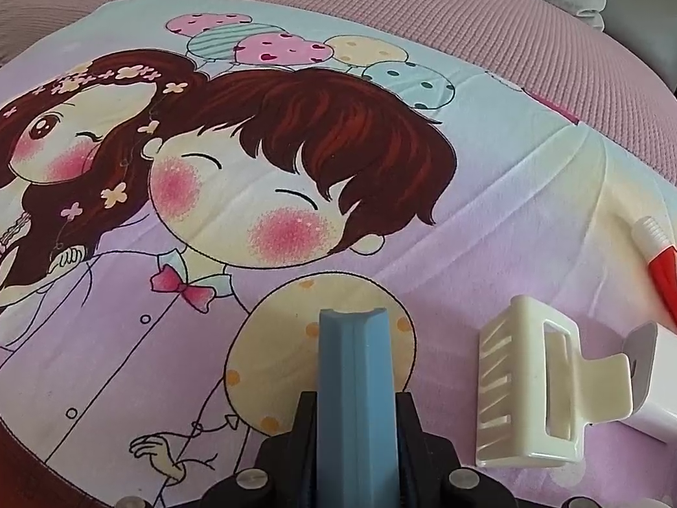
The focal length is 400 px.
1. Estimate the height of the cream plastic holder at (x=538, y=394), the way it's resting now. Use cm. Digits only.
2.8
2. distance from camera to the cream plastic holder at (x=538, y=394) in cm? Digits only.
10.3
